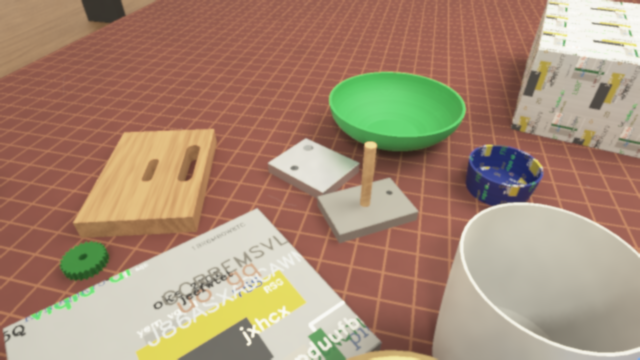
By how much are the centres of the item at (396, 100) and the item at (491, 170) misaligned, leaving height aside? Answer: 12 centimeters
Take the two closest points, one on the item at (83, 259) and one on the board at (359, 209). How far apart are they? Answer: 16 centimeters
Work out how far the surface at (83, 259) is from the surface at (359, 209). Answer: 21 centimeters
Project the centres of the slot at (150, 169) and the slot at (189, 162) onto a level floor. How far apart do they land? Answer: 3 centimeters
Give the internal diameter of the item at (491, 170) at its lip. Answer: 6 centimeters
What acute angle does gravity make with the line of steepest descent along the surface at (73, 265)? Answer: 89°
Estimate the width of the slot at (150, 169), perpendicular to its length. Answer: 1 centimeter
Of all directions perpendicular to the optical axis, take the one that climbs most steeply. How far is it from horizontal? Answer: 51°
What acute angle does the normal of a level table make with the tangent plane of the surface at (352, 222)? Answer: 90°
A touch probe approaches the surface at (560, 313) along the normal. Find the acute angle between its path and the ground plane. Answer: 3°
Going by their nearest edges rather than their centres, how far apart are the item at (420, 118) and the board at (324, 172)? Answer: 2 centimeters
